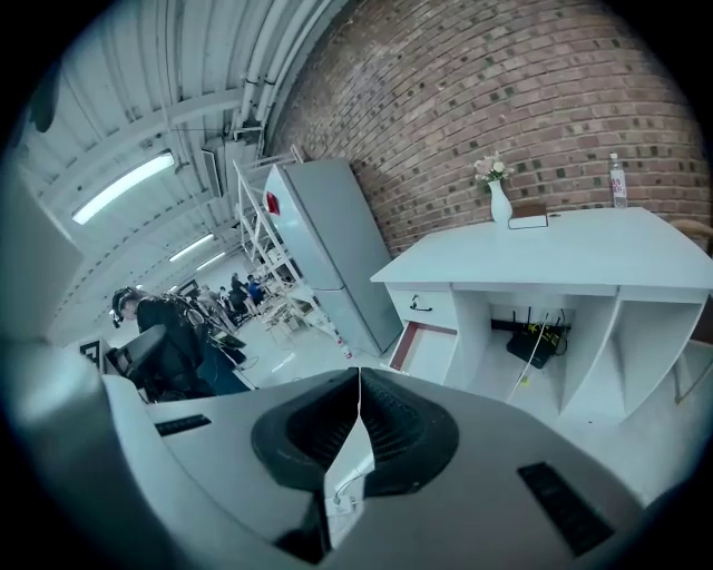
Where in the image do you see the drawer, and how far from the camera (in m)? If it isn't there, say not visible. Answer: 429,346, 0.82 m
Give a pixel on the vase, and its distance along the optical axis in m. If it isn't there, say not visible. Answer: 498,200, 0.62 m
